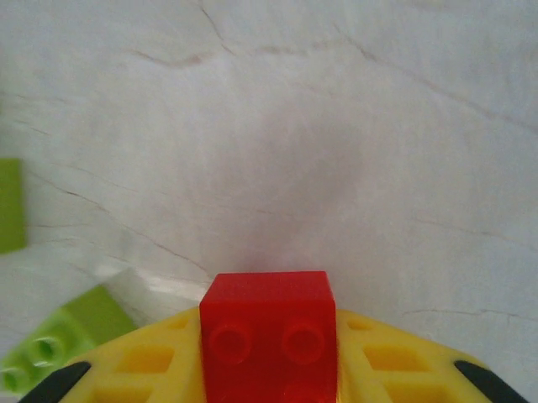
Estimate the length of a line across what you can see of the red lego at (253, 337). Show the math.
True size ≈ 3.1 cm
Endpoints: (202, 339), (335, 336)
Size in pixels = √((335 − 202)² + (339 − 336)²) = 133 px
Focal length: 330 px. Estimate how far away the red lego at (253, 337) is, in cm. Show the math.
Depth = focal length × true size ÷ size in pixels = 330 × 3.1 ÷ 133 = 7.7 cm
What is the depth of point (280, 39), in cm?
9.5
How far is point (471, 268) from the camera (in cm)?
9.6
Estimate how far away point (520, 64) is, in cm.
8.8
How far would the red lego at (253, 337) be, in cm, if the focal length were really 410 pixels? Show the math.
Depth = focal length × true size ÷ size in pixels = 410 × 3.1 ÷ 133 = 9.6 cm
